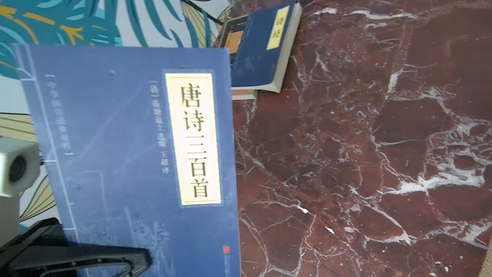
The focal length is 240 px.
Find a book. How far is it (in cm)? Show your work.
Pixel: (130, 110)
Endpoints: (48, 174), (234, 163)
Size in pixels = sqrt((234 - 48)**2 + (174 - 163)**2) = 186 px
Physical size ~ 13.0 cm
Depth = focal length * physical size / size in pixels = 240 * 13.0 / 186 = 16.8 cm
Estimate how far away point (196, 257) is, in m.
0.201
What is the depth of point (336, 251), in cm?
35.2
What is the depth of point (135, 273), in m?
0.192
